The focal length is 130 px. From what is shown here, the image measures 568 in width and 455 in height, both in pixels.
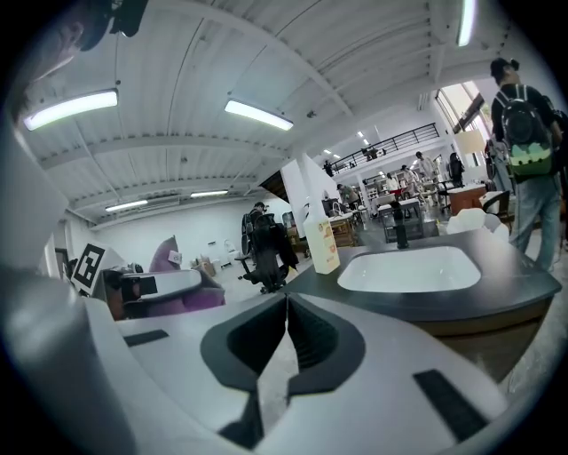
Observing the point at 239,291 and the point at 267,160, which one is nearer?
the point at 239,291

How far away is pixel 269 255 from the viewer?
1.533 m

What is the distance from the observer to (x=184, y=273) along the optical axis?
13.4cm

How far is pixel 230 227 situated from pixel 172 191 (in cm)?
247.9

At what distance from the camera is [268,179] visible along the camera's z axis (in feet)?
15.928

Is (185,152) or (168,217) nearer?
(185,152)

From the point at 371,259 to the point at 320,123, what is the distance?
333.4 cm

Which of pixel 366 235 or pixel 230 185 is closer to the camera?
pixel 366 235

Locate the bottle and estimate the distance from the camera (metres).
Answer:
(323, 242), 0.496 metres

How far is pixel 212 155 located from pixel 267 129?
139.1 cm

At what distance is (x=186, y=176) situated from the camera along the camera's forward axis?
3.038 m

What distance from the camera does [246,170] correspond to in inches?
158.35

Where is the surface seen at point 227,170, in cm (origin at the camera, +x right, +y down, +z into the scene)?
(-176.8, -173.1, 362.6)

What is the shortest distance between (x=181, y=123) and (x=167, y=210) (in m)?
3.357

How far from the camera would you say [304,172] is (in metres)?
3.321

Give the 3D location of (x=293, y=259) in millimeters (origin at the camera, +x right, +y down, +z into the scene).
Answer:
(88, 424, 1814)

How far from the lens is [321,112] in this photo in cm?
221.7

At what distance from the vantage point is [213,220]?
4.761m
